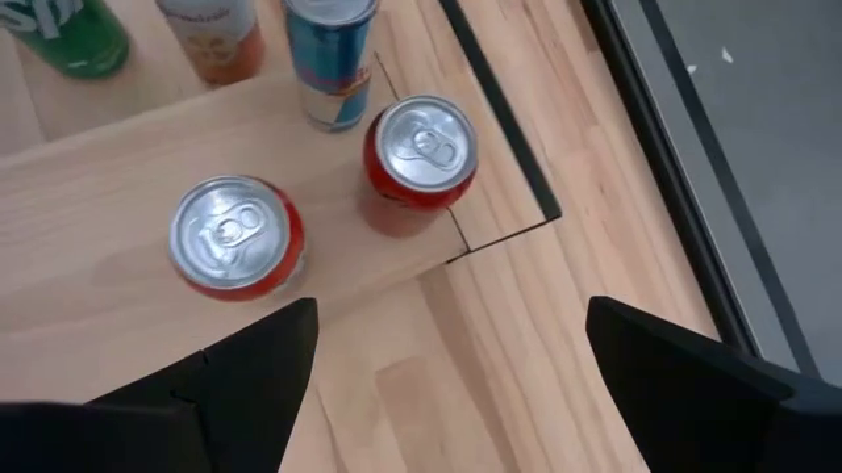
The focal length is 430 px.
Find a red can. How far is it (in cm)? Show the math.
Location: (419, 149)
Edges: (365, 162), (475, 171)
Apparent size = sqrt((475 - 365)^2 + (171 - 162)^2) = 110 px
Actual size: about 6.0 cm
Depth = focal length * actual size / apparent size = 430 * 6.0 / 110 = 23.5 cm
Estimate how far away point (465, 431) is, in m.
0.370
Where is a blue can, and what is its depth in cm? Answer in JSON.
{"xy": [329, 24], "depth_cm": 21.7}
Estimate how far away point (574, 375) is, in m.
0.398
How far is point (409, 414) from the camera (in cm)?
36.4
